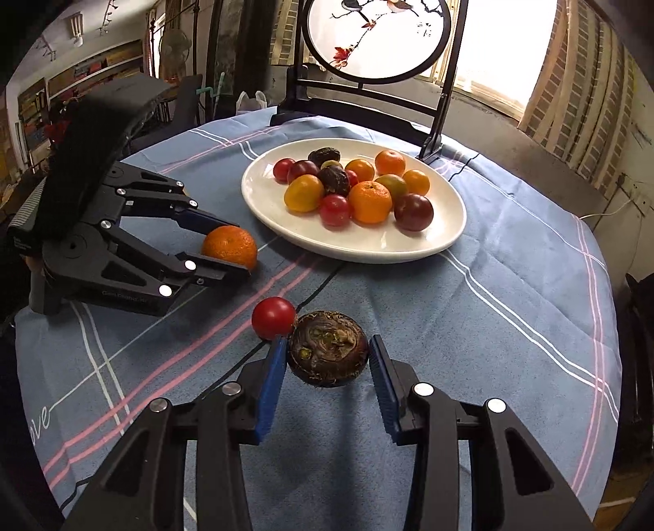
How far back from the lens is point (316, 360)? Roughly is fine.
Answer:
About 113 mm
How far back from the lens is point (415, 230)? Roughly is fine.
Answer:
About 239 mm
How far back from the lens is point (389, 205)? Roughly is fine.
Answer:
About 235 mm
How far back from the lens is point (410, 330)? Roughly is fine.
Answer:
About 181 mm
